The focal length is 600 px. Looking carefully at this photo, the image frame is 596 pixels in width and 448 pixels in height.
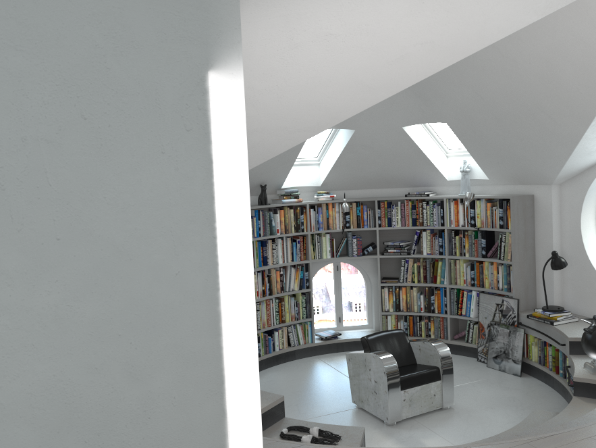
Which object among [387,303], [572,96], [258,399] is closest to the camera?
[258,399]

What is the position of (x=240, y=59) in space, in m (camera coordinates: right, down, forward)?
(-0.25, -0.72, 2.61)

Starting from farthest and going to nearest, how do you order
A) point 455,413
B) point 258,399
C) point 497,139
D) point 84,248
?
point 497,139, point 455,413, point 258,399, point 84,248

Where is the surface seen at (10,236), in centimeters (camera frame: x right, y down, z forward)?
(-110, 5, 231)

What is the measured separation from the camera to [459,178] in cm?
772

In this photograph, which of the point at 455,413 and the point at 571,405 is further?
the point at 455,413

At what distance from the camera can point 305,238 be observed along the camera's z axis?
7.95 metres

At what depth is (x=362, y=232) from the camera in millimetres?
8325

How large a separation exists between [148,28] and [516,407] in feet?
17.2

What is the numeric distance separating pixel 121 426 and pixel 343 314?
3297cm

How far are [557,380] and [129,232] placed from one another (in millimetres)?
5406

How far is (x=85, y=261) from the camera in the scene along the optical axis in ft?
7.93

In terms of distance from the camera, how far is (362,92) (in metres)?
3.80

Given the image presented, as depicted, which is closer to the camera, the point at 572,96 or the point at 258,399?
the point at 258,399

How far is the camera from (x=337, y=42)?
3209 millimetres

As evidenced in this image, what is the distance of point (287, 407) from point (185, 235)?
4217mm

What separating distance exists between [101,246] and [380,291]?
600cm

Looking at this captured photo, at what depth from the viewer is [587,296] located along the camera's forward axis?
21.7ft

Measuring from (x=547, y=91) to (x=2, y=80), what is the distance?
14.1 feet

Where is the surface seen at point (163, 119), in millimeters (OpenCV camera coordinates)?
(-565, -435, 2500)

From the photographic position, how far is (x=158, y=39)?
2.47 m

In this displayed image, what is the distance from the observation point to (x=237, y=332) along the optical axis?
2686 millimetres
